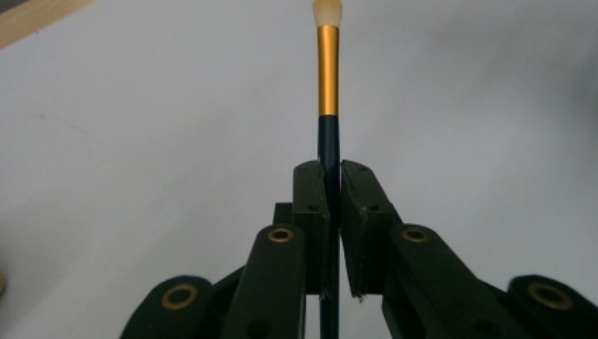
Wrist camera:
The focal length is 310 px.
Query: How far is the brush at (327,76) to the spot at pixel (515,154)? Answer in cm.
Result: ~18.9 cm
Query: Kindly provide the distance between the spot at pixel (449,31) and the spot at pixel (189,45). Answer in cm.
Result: roughly 23.9 cm
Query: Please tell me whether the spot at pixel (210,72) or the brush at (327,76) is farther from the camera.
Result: Probably the spot at pixel (210,72).
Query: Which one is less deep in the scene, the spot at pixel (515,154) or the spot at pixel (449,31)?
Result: It's the spot at pixel (515,154).
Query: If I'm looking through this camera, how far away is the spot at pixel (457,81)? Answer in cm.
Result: The spot at pixel (457,81) sits about 25.1 cm away.
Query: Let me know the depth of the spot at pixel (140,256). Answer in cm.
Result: Roughly 18.0 cm from the viewpoint.
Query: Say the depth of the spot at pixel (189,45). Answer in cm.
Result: It's about 27.3 cm away.
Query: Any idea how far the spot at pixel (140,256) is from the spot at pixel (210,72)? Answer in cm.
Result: ~15.4 cm
